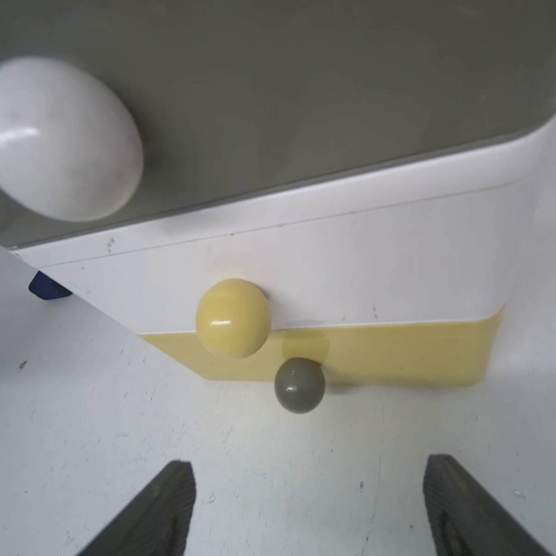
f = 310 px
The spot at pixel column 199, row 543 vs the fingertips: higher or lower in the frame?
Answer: In the frame, the spot at pixel column 199, row 543 appears lower than the fingertips.
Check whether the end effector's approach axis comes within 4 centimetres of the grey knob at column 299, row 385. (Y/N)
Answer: Y.
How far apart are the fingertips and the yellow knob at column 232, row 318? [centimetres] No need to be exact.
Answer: Estimated at 5 centimetres.
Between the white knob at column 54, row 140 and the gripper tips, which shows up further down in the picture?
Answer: The gripper tips are further down in the picture.
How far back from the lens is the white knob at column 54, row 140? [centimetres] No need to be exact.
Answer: Somewhere near 6 centimetres.
